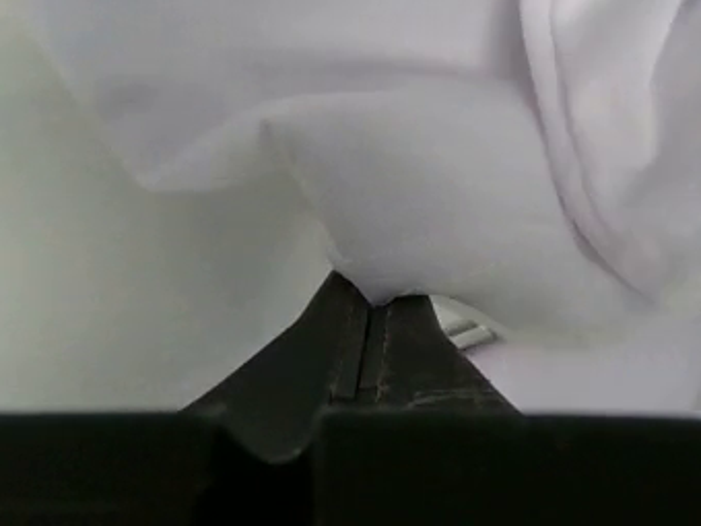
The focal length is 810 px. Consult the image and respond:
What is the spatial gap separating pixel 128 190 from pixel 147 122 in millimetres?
18

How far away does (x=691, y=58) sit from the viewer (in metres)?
0.181

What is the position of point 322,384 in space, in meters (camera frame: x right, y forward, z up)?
(-0.003, 0.090, -0.013)

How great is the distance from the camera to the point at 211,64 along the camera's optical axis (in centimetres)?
17.5

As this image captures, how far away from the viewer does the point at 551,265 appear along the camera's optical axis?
0.616 ft

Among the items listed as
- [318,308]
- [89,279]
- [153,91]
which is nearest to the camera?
[318,308]

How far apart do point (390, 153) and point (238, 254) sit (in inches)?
2.14

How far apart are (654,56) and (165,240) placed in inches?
4.92

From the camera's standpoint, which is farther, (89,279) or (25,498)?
(89,279)

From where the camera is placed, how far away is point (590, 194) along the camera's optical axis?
0.187 metres

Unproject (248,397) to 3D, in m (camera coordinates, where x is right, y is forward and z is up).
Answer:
(-0.010, 0.086, -0.014)

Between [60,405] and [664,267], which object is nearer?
[664,267]

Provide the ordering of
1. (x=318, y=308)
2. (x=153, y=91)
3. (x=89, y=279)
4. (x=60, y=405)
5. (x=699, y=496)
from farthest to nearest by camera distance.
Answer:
(x=60, y=405) → (x=89, y=279) → (x=153, y=91) → (x=318, y=308) → (x=699, y=496)

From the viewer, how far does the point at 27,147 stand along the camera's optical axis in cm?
17.6

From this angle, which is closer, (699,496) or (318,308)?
(699,496)

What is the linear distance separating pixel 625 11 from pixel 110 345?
154mm

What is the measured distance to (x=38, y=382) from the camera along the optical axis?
0.219m

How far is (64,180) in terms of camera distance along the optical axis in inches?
7.24

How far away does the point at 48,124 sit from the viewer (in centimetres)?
17.4

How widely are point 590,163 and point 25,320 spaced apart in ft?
0.467

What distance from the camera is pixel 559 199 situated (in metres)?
0.190

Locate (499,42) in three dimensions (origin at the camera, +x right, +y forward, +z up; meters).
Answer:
(0.036, 0.190, 0.053)

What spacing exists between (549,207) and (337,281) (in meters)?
0.077
